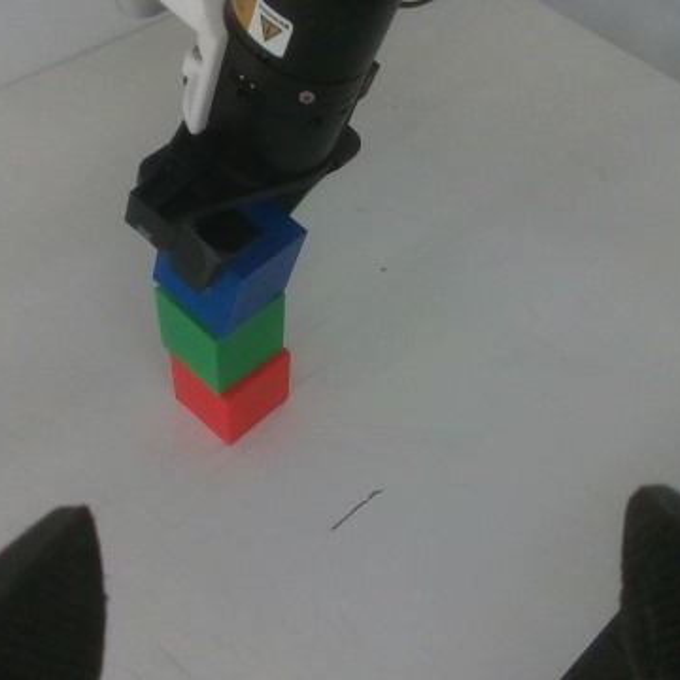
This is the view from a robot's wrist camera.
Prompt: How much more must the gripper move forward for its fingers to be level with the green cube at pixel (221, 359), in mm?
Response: 323 mm from the fingertips.

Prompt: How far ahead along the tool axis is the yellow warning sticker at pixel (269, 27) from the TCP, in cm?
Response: About 19.8 cm along the axis.

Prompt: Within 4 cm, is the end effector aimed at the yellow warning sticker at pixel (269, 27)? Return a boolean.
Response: False

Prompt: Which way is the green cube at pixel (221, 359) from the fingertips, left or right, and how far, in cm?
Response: Close to 6.8 cm to the left.

